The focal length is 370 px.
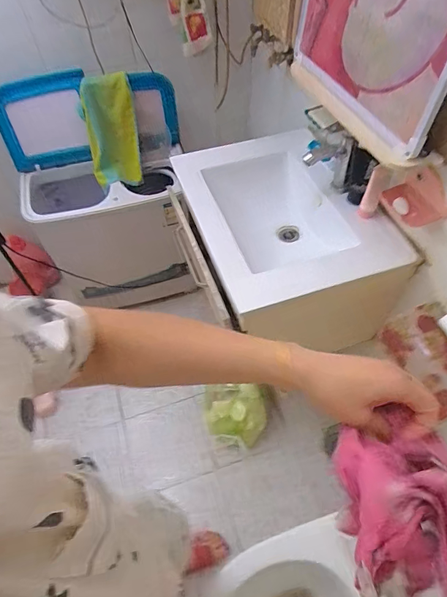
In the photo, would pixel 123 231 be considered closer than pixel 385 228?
No

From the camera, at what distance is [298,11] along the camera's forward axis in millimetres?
920

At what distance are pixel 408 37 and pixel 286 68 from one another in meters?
0.567

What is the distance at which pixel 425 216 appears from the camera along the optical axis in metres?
0.780

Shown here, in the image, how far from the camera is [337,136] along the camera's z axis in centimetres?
86.4

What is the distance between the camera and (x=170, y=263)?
1483mm

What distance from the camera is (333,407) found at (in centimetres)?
35.1

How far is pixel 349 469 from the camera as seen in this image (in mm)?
332

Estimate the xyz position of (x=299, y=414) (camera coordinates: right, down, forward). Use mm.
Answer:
(288, 443, 1427)

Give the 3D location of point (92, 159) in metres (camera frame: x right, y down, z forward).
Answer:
(-0.419, -0.447, 1.200)

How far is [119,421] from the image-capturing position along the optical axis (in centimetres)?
142.1

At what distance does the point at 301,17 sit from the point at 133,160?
1.990 feet

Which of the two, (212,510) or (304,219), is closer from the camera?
(304,219)

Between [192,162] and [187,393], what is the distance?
33.09 inches

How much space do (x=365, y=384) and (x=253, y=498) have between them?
3.707ft

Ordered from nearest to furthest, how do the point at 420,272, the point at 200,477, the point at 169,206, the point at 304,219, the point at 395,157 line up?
the point at 395,157 → the point at 420,272 → the point at 304,219 → the point at 169,206 → the point at 200,477

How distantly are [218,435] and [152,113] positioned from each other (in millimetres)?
1100

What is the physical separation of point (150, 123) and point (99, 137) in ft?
0.659

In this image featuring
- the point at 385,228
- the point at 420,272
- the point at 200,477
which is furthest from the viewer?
the point at 200,477

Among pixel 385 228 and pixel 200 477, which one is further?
pixel 200 477

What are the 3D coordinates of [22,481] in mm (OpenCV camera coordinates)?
(-107, 98, 200)

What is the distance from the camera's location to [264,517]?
1271 millimetres

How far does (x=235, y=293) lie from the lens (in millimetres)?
1120
